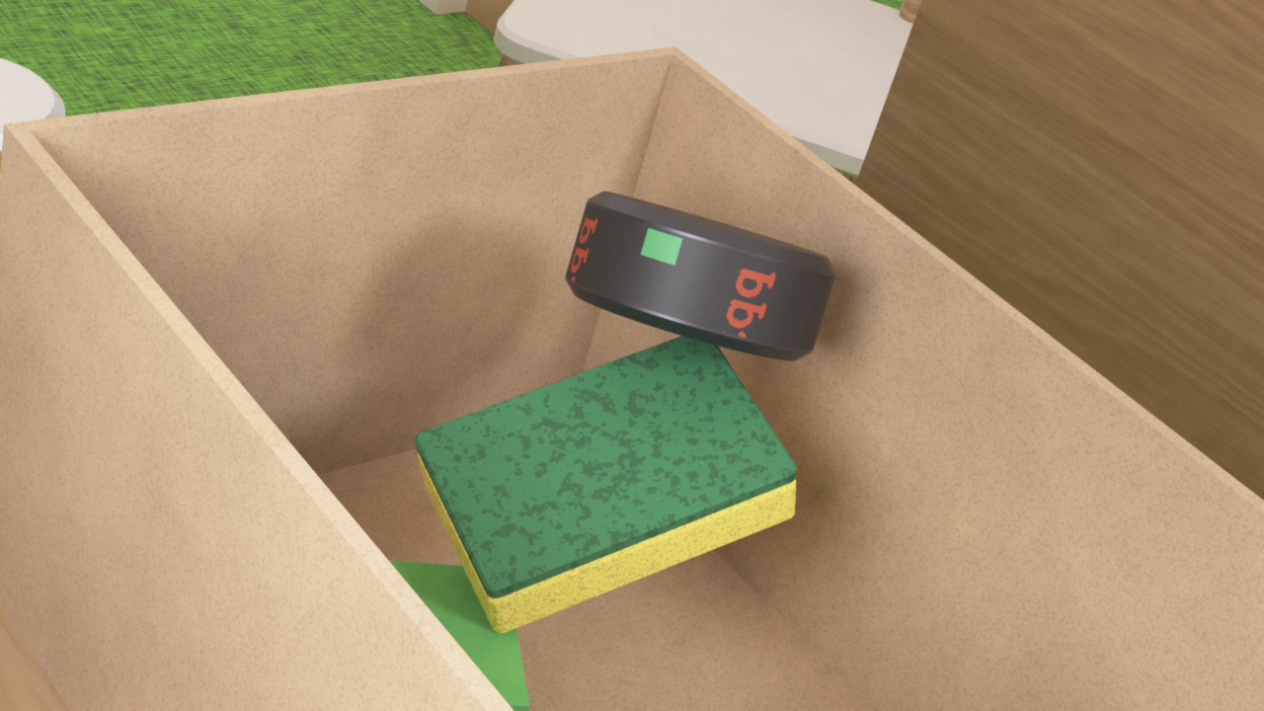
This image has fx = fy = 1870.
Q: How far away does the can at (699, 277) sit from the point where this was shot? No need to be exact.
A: 57 centimeters.
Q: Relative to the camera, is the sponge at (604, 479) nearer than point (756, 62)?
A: Yep.
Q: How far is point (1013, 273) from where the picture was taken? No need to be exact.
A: 111 centimeters.
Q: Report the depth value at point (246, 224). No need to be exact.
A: 62 centimeters.
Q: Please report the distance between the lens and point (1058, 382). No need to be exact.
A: 59 centimeters.
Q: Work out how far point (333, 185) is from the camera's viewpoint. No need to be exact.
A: 63 centimeters.
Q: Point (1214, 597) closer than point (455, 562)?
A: Yep.
